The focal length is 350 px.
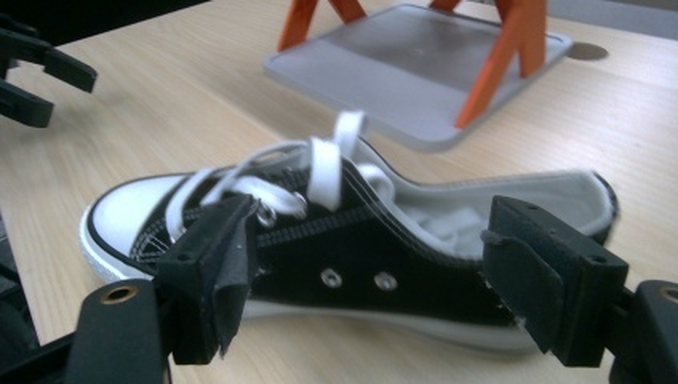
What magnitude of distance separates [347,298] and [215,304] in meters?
0.09

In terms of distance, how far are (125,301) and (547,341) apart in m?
0.08

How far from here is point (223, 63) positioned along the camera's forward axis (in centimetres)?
41.0

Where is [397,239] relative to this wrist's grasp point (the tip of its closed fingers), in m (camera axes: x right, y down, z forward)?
(0.013, 0.011, 0.019)

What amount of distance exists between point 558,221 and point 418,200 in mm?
79

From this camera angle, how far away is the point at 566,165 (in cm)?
24.6

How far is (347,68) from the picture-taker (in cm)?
36.4

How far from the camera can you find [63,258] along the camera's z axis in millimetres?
220

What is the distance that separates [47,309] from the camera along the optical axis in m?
0.20

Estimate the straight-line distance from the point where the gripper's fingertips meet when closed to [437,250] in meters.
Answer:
0.04

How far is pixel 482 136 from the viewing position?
27.7 cm

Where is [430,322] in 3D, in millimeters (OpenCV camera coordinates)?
(39, 56, 147)

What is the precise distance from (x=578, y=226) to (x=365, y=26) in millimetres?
391

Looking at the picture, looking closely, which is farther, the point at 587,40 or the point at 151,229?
the point at 587,40

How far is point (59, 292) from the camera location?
20.2cm

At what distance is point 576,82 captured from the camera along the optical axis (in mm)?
323

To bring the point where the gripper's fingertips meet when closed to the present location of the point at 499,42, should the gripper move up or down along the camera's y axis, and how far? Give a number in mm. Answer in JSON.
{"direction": "up", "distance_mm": 114}

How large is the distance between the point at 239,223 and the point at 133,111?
330 mm

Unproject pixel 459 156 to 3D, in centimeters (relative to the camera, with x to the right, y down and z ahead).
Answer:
(9.2, -2.7, 26.2)

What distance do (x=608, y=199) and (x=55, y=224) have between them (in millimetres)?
317

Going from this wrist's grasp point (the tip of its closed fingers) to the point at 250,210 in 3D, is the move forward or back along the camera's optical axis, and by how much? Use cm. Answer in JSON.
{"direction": "back", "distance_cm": 1.8}

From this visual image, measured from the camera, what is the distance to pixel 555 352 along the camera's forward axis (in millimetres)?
70

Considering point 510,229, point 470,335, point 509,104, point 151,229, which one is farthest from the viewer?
point 509,104

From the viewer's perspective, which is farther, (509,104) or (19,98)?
(509,104)

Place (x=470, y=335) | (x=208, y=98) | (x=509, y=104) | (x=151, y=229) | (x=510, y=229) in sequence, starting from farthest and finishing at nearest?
(x=208, y=98)
(x=509, y=104)
(x=151, y=229)
(x=470, y=335)
(x=510, y=229)

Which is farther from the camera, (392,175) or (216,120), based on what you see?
(216,120)

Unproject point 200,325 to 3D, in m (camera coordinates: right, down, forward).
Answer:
(-0.027, 0.026, 0.068)
